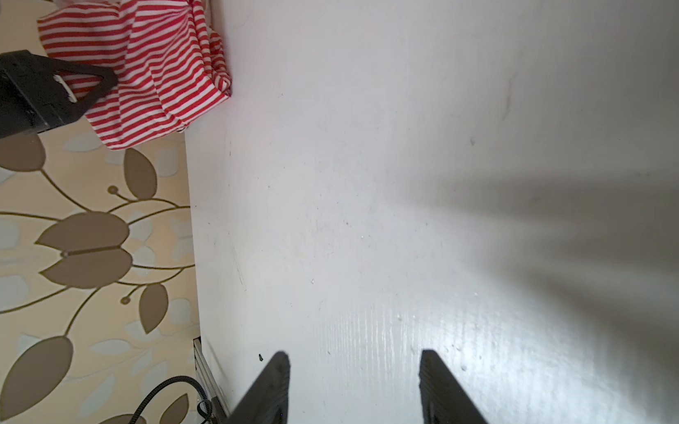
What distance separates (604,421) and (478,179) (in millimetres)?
88

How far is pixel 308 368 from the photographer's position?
25.2cm

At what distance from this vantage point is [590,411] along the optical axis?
0.298 feet

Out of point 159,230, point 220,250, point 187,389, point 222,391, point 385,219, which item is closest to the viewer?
point 385,219

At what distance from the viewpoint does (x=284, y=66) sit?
0.776ft

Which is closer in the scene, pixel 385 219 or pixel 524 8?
pixel 524 8

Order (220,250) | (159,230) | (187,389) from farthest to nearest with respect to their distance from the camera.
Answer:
(187,389)
(159,230)
(220,250)

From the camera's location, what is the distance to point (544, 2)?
90 mm

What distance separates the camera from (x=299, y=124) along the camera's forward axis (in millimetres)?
223

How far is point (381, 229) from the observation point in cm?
16.2

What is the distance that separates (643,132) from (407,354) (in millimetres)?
136

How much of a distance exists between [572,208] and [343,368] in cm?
17.9

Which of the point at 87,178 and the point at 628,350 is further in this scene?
the point at 87,178

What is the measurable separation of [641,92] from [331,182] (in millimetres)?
153

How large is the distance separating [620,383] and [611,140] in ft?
0.24

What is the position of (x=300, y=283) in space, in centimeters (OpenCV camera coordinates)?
(-3.4, 6.0, 24.9)

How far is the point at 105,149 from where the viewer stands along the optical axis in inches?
24.13

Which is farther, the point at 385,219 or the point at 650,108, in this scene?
the point at 385,219

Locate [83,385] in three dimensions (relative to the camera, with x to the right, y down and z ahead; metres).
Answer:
(-0.553, 0.352, 0.631)

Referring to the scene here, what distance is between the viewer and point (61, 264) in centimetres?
59.1

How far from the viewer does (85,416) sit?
63.9 cm

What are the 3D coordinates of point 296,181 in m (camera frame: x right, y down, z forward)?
(-0.035, -0.024, 0.236)

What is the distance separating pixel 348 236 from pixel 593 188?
0.13m
